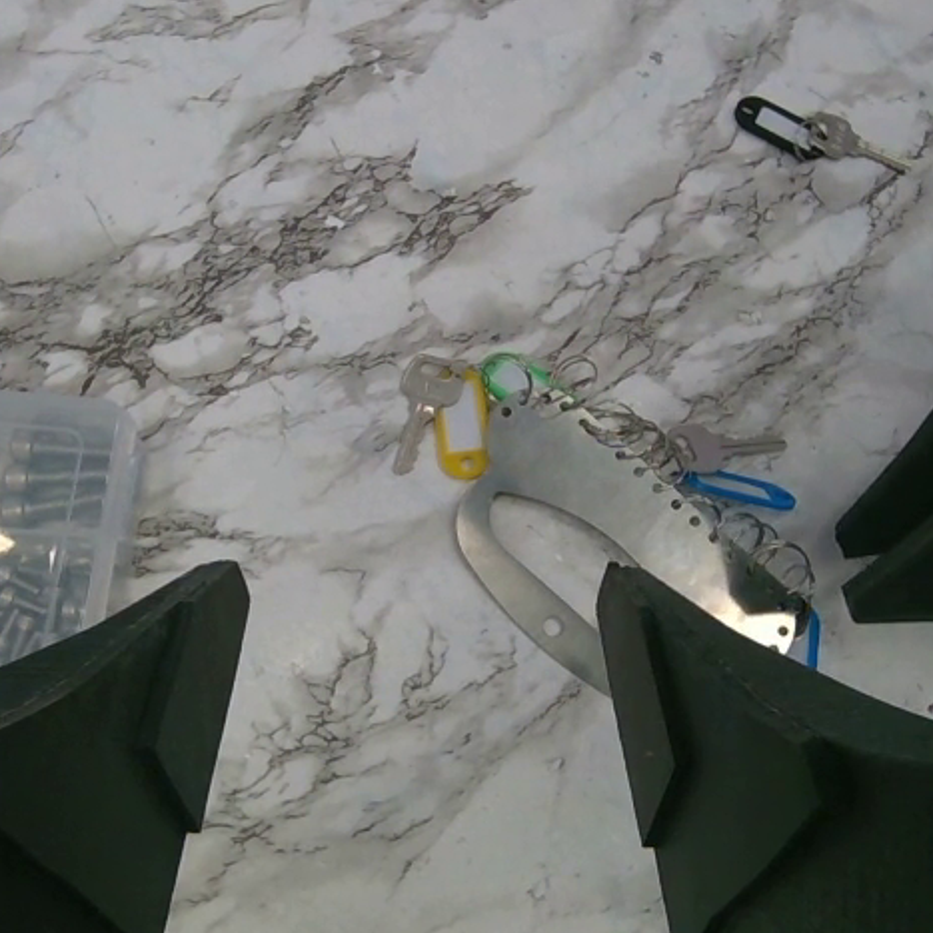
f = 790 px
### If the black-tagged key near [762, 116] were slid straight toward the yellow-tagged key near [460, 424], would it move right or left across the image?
left

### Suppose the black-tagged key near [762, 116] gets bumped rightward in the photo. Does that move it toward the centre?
no

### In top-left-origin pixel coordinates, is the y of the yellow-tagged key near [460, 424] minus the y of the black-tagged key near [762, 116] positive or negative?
positive

